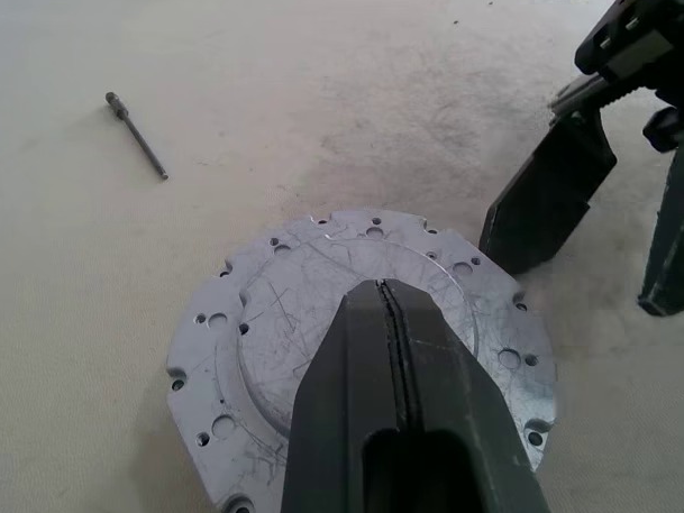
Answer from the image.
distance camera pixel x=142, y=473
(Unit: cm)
11.0 centimetres.
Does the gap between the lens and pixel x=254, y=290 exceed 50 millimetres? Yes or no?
Yes.
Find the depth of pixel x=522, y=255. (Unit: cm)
14.3 centimetres.
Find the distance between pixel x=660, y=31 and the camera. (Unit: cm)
11.8 centimetres.
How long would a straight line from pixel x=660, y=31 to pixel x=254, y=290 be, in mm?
127 millimetres.
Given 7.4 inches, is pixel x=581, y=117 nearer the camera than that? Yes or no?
Yes.
